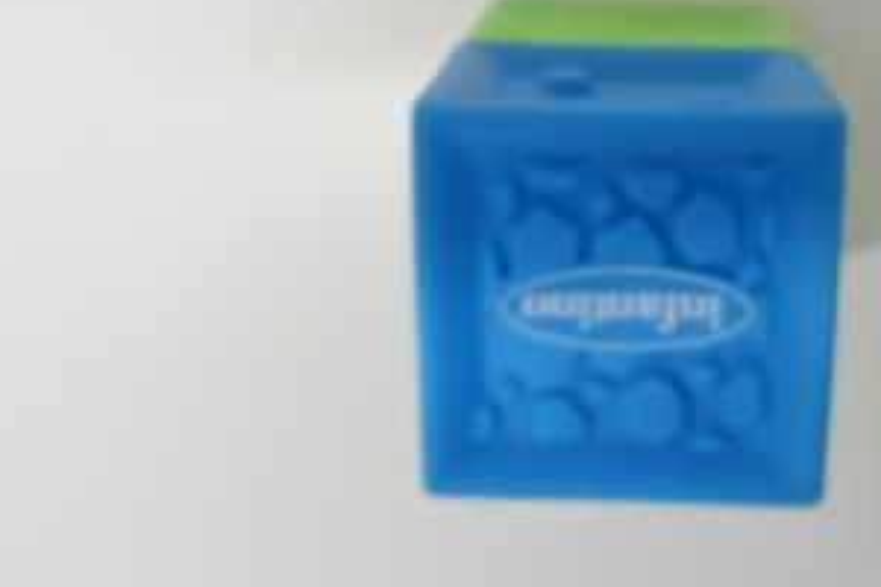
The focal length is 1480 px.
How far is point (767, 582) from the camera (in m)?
0.319
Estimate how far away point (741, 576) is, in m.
0.318
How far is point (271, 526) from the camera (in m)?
0.317
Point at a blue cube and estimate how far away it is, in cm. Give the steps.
Location: (624, 162)
Endpoints: (417, 245), (837, 257)
Apparent span = √((837 - 417)² + (257 - 245)²) = 420 px
Actual span ≈ 5.2 cm
Distance = focal length × actual span / apparent span = 1480 × 5.2 / 420 = 18.3 cm
